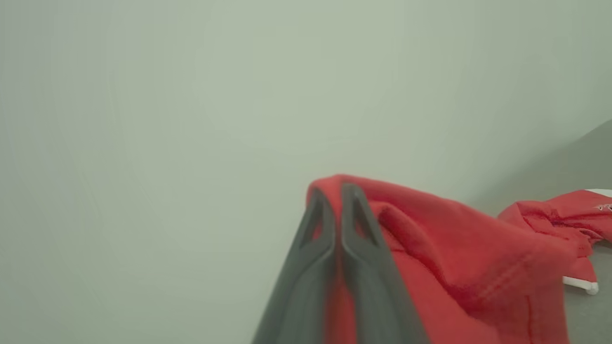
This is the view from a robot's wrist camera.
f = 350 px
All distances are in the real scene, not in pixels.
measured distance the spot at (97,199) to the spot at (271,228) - 27.9 centimeters
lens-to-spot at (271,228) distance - 65.8 centimeters
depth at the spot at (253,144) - 60.9 centimeters
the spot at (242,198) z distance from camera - 62.0 centimeters
